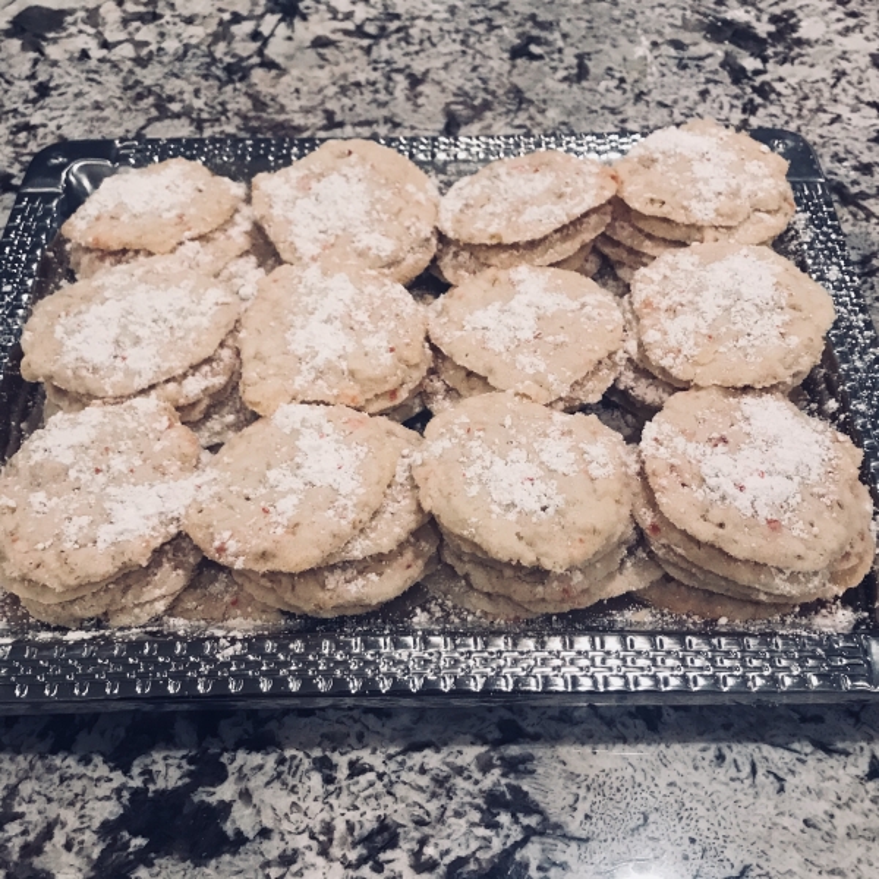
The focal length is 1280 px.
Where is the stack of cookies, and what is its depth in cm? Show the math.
Position in the image: (317, 510)
Endpoints: (199, 492), (431, 528)
Size in pixels = √((431 - 199)² + (528 - 492)²) = 235 px
Actual size ≈ 6.8 cm
Distance from the camera = focal length × actual size / size in pixels = 1280 × 6.8 / 235 = 37.0 cm
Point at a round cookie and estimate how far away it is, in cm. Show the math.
Position in the image: (755, 476)
Endpoints: (646, 427), (860, 526)
Size in pixels = √((860 - 646)² + (526 - 427)²) = 236 px
Actual size ≈ 7.0 cm
Distance from the camera = focal length × actual size / size in pixels = 1280 × 7.0 / 236 = 38.0 cm
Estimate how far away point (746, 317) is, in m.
0.41
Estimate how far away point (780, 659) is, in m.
0.37
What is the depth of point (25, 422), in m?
0.42
